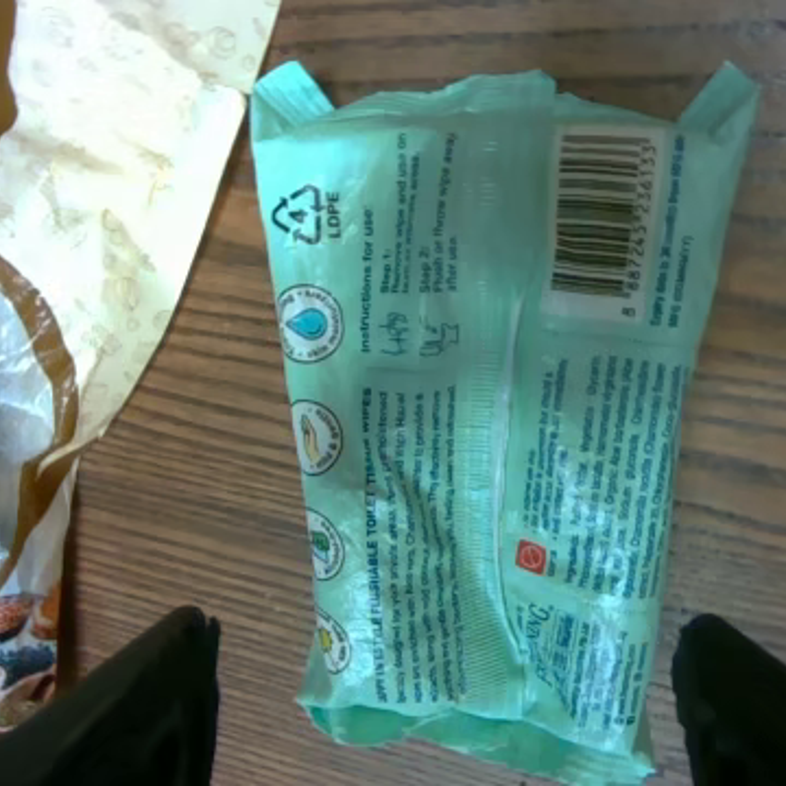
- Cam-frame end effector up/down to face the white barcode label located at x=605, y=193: Up.
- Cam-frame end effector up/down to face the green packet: Up.
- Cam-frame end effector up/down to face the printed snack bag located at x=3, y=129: Up.
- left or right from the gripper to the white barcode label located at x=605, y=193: Right.
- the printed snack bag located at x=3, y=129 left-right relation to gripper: Left.
